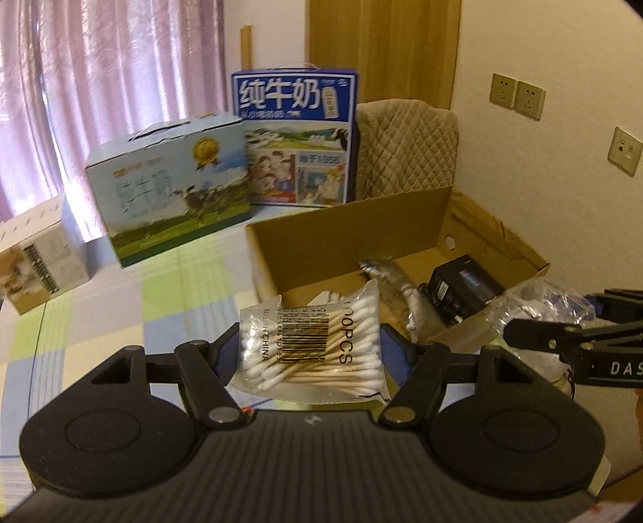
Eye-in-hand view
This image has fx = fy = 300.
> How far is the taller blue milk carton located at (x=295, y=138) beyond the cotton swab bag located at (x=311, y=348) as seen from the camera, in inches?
15.4 in.
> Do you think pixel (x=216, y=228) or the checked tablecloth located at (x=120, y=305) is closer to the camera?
The checked tablecloth located at (x=120, y=305).
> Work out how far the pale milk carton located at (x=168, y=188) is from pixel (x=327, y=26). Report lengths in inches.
18.1 in.
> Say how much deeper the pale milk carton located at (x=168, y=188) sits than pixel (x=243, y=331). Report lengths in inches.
12.2 in.
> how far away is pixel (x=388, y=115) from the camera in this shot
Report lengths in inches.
25.7 in.
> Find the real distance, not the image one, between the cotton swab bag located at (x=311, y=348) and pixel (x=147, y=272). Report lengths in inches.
16.9 in.
